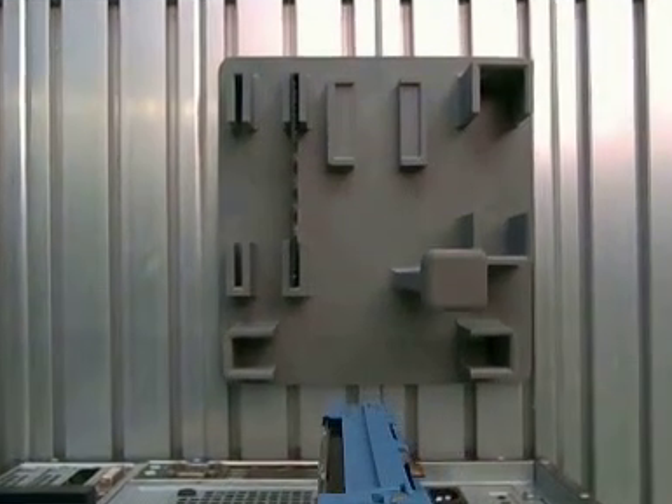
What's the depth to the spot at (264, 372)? 0.418 metres.
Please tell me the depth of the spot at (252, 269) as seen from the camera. 0.445 metres.
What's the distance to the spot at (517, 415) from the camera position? 0.462 metres.
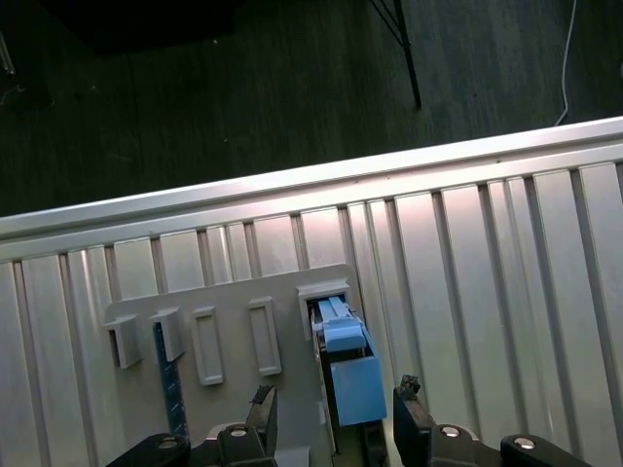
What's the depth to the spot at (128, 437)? 0.310 metres.
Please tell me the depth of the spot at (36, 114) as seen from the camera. 1.138 metres.
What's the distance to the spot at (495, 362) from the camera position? 0.319 metres.
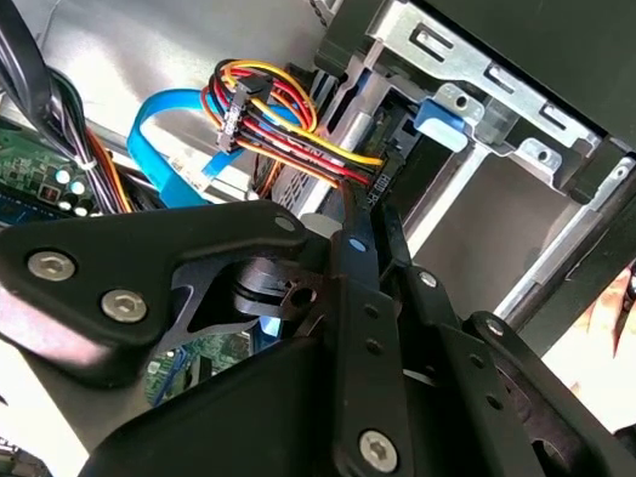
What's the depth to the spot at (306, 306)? 0.120 metres.
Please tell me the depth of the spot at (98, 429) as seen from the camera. 0.066 metres.
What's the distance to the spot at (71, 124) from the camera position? 0.215 metres.
